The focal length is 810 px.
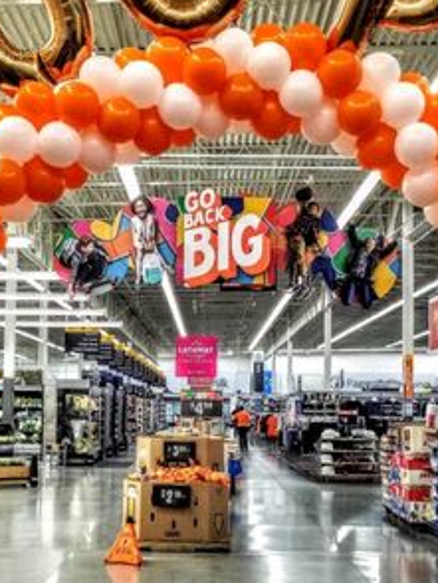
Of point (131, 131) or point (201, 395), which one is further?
point (201, 395)

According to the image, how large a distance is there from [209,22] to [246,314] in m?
33.9

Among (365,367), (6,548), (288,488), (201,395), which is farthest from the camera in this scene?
(365,367)

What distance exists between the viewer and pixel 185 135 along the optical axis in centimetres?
428

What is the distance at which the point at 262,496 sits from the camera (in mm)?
14491

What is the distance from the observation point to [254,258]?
1063cm

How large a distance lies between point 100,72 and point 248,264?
21.6 feet

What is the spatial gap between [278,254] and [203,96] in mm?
7010

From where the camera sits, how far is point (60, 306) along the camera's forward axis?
77.6 feet

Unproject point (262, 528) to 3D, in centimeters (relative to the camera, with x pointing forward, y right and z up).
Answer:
(1070, 58, -315)

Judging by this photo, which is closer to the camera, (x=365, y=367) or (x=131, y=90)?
(x=131, y=90)

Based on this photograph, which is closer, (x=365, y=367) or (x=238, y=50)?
(x=238, y=50)

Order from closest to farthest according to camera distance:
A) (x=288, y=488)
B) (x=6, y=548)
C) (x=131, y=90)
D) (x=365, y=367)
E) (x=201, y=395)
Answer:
1. (x=131, y=90)
2. (x=6, y=548)
3. (x=288, y=488)
4. (x=201, y=395)
5. (x=365, y=367)

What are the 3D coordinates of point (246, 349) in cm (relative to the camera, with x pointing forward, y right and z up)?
(5357, 183, -389)

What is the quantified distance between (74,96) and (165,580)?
16.1ft

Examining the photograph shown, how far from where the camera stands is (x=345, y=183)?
1801 centimetres

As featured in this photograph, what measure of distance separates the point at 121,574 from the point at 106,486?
8.68 meters

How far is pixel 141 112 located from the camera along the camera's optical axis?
4202 mm

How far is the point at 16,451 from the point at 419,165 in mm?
13749

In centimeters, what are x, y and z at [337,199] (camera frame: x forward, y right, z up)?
(1947, 283, 218)

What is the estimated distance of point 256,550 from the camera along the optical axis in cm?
900

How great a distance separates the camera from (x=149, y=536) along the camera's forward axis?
898 centimetres

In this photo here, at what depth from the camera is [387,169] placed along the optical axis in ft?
14.2
